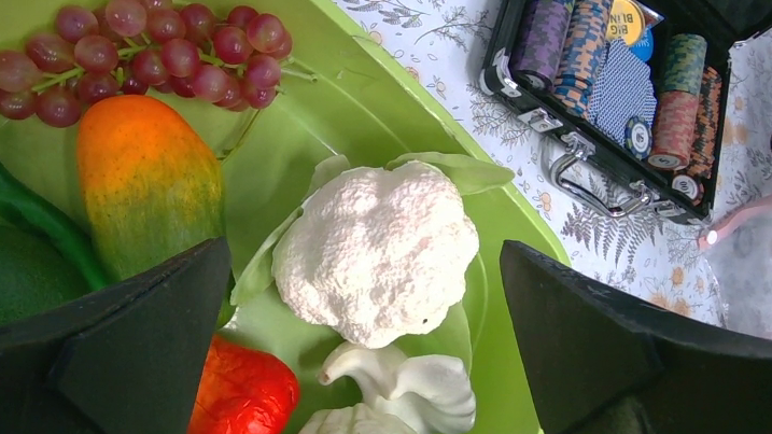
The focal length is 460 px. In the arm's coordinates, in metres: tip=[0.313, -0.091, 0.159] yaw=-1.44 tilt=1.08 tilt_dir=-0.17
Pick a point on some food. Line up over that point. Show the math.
Food: at (248, 394)
Going straight down, the gripper lands at: (264, 251)
Offset right in the picture ≈ -0.011 m
Offset up in the picture ≈ -0.068 m
Picture right, in the arm's axes = (cos(yaw), sin(yaw)) = (cos(-1.44), sin(-1.44)) = (0.130, -0.991)
Picture up, in the arm's axes = (-sin(yaw), cos(yaw)) = (0.991, 0.130)
Move = offset right * picture right + offset up * picture up = -0.011 * (0.130, -0.991) + (-0.068) * (0.991, 0.130) = (-0.069, 0.002) m
Target = tip + move = (0.313, -0.091) + (-0.069, 0.002) = (0.244, -0.089) m
Length of the move = sqrt((-0.069)^2 + 0.002^2) = 0.069 m
Lined up before the move (within 0.02 m)? 0.069 >= 0.02, so no
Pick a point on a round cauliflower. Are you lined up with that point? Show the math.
Round cauliflower: at (375, 252)
Going straight down, the gripper lands at: (264, 251)
Offset right in the picture ≈ 0.041 m
Offset up in the picture ≈ 0.000 m
Picture right, in the arm's axes = (cos(yaw), sin(yaw)) = (cos(-1.44), sin(-1.44)) = (0.130, -0.991)
Picture up, in the arm's axes = (-sin(yaw), cos(yaw)) = (0.991, 0.130)
Move = offset right * picture right + offset up * picture up = 0.041 * (0.130, -0.991) + 0.000 * (0.991, 0.130) = (0.005, -0.041) m
Target = tip + move = (0.313, -0.091) + (0.005, -0.041) = (0.318, -0.132) m
Length of the move = sqrt(0.005^2 + (-0.041)^2) = 0.041 m
Lined up (within 0.02 m)? 0.041 >= 0.02, so no
